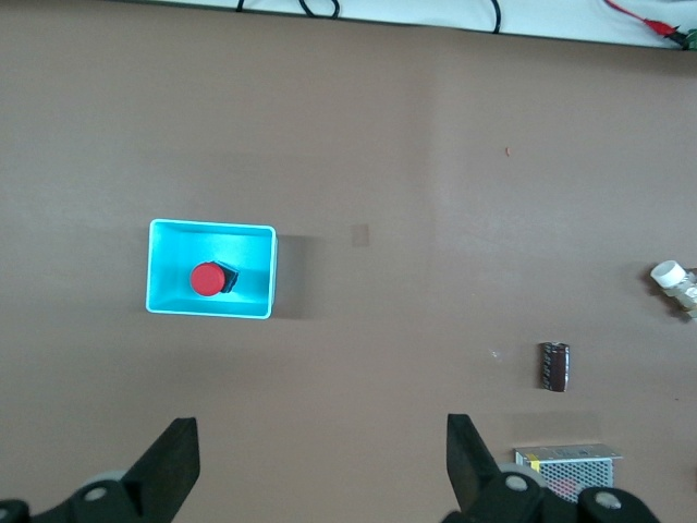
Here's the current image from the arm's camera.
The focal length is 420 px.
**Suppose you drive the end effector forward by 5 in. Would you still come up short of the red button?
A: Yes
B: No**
A

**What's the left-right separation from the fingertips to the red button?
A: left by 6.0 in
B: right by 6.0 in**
A

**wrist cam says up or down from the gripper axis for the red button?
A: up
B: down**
A

